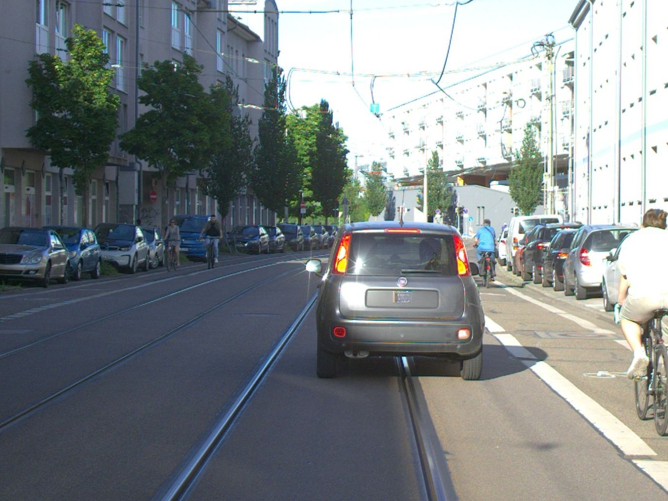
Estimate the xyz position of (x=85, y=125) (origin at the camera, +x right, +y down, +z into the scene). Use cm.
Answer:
(-760, -380, 5175)

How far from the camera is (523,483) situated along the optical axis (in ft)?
32.7

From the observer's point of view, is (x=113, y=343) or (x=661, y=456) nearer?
(x=661, y=456)

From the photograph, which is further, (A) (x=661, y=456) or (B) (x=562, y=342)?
(B) (x=562, y=342)

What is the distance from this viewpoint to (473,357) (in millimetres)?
15571

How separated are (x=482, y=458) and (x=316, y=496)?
1975mm

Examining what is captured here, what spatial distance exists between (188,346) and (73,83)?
3294 cm

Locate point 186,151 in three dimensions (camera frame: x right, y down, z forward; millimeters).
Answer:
(-5932, -3974, 67732)

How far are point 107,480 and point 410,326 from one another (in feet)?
19.4

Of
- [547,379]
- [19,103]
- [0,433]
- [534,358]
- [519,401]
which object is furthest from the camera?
[19,103]

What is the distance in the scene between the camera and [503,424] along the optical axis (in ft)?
42.0

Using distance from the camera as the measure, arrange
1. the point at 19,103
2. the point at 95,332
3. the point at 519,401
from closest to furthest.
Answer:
the point at 519,401 < the point at 95,332 < the point at 19,103

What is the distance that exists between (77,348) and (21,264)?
2049 cm

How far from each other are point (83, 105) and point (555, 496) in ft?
141

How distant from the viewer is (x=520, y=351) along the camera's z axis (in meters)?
20.1

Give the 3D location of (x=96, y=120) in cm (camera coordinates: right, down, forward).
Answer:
(-721, -394, 5128)

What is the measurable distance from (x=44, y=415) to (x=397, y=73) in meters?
50.0

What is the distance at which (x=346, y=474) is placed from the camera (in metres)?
10.3

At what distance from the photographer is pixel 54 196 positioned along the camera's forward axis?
58.8 m

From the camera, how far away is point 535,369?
58.6 ft

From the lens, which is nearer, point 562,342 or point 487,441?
point 487,441

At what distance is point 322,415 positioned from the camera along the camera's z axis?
13.4 meters

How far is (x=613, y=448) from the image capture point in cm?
1166
